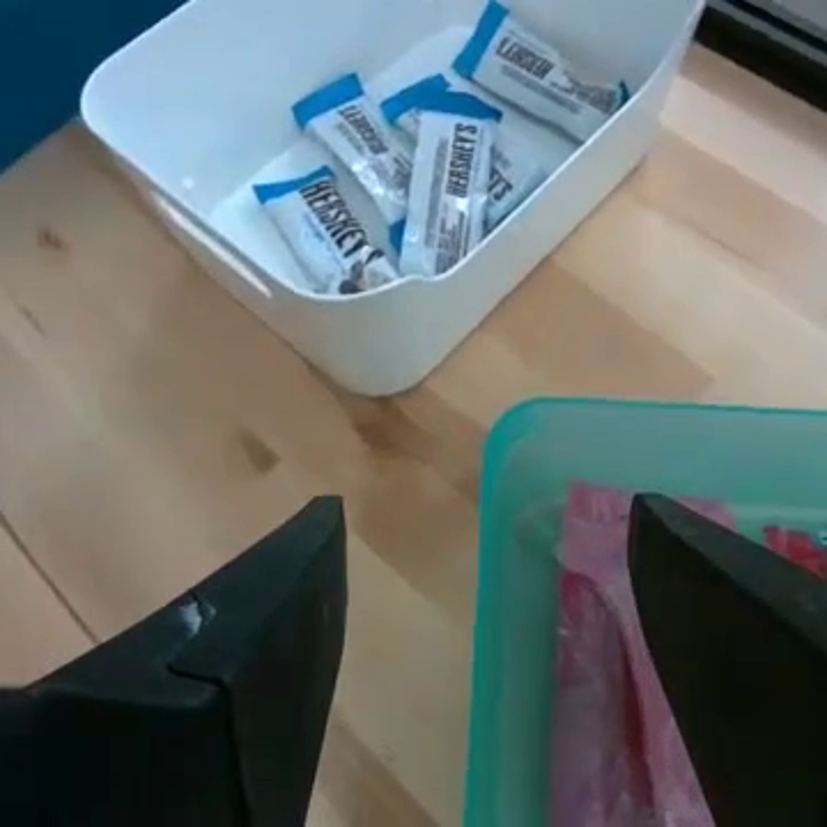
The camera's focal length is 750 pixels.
Camera view: the green tray seen at (786, 449) left or right of the gripper?
Answer:
right
How much space is there between your fingertips and the white tray seen at (393, 345) in centimeters? Just the number.
Answer:
14.5
Forward distance along the tool axis, fingertips to the green tray seen at (786, 449) in centimeters? Just the number.
Answer:
10.0
